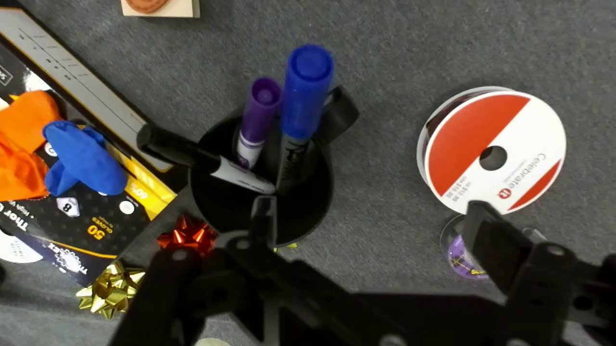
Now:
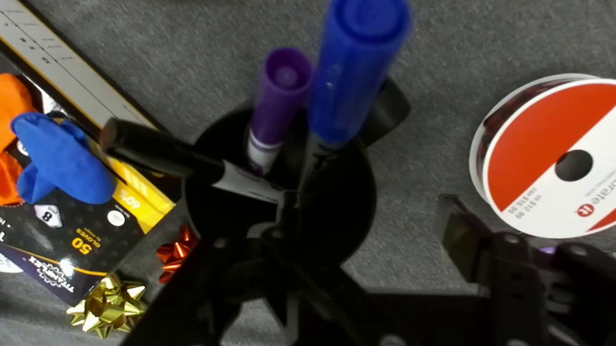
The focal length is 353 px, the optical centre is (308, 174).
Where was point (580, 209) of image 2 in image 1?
[501, 193]
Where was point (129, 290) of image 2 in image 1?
[131, 275]
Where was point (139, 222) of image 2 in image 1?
[146, 210]
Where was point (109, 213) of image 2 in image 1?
[121, 203]
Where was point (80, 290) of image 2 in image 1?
[92, 272]
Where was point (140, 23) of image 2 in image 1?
[144, 45]
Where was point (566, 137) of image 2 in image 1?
[485, 136]
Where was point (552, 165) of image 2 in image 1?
[477, 158]
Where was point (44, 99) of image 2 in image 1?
[68, 109]
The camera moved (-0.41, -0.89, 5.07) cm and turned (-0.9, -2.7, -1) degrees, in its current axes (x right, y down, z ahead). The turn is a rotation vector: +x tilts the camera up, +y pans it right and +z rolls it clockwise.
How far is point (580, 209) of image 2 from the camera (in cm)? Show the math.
Same point in image 1: (501, 193)
Lens distortion: small
Without the rotation = (501, 193) rotated by (0.9, 2.7, 1) degrees = (523, 191)
Shift in x = 523 - 580 = -57 px
Pixels from centre = 523 - 308 = 215 px
Depth = (focal length * move right - pixels from centre * move ahead) / shift = (353 * (-0.41) - 215 * 5.07) / (-57) = (-144.73 - 1090.05) / (-57) = -1234.78 / (-57) = 21.7 cm
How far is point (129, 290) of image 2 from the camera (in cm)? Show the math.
Same point in image 1: (131, 275)
Lens distortion: small
Without the rotation = (131, 275) rotated by (0.9, 2.7, 1) degrees = (150, 264)
Shift in y = 264 - 290 = -26 px
Pixels from centre = 264 - 174 = 90 px
Depth = (focal length * move down - pixels from centre * move ahead) / shift = (353 * (-0.89) - 90 * 5.07) / (-26) = (-314.17 - 456.3) / (-26) = -770.47 / (-26) = 29.6 cm
